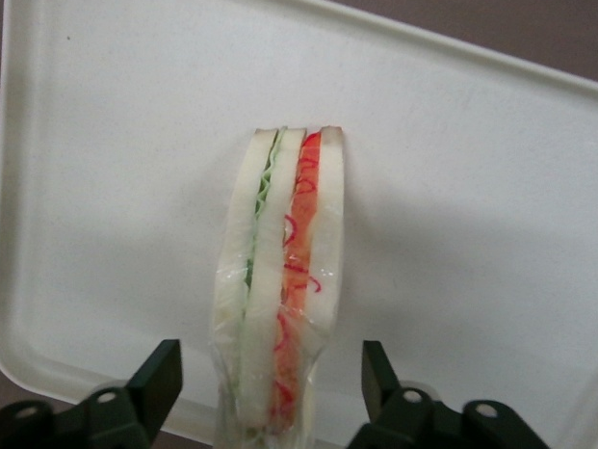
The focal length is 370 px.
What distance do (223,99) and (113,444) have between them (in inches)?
6.43

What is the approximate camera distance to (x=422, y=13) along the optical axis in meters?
0.182

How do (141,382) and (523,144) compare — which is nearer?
(141,382)

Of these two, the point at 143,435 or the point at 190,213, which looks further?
the point at 190,213

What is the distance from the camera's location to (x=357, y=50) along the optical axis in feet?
0.613

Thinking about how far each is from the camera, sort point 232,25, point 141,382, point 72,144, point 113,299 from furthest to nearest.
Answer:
point 113,299 → point 72,144 → point 232,25 → point 141,382

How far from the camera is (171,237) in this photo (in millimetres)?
220

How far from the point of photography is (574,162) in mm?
190

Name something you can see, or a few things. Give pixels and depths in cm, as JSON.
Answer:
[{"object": "sandwich", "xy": [279, 284], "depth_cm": 15.0}, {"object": "tray", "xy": [492, 188], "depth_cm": 19.6}]

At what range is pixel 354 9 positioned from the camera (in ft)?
0.601

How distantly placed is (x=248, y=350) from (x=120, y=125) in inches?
5.73

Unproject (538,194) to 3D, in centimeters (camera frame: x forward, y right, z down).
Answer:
(19.5, 12.6, -1.6)

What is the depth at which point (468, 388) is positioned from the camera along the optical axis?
0.226 meters

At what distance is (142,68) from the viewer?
0.198 m

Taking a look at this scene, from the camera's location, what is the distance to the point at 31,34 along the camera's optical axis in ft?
0.649

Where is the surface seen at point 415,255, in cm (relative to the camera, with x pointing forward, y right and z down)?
(20.8, 6.5, 1.8)

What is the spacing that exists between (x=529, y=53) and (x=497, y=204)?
7.5cm

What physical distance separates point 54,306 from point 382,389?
22.2 centimetres
